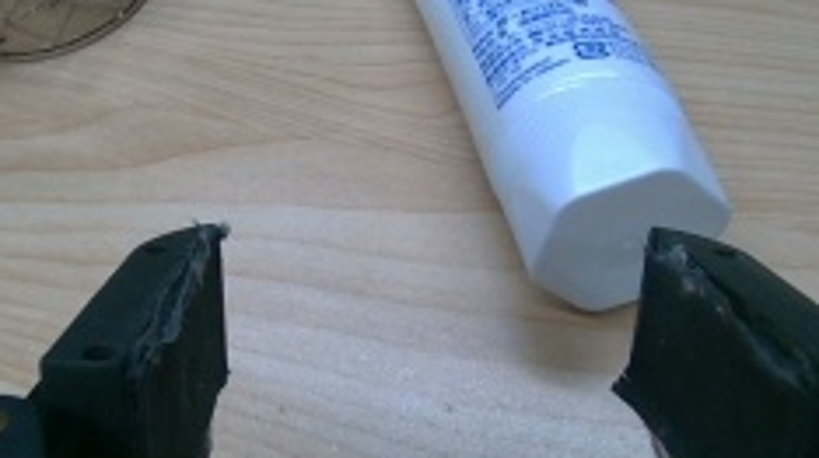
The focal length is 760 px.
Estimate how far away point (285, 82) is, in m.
0.21
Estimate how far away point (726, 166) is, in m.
0.17
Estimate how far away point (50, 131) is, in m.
0.22
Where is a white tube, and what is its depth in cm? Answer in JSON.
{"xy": [547, 82], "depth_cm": 14.2}
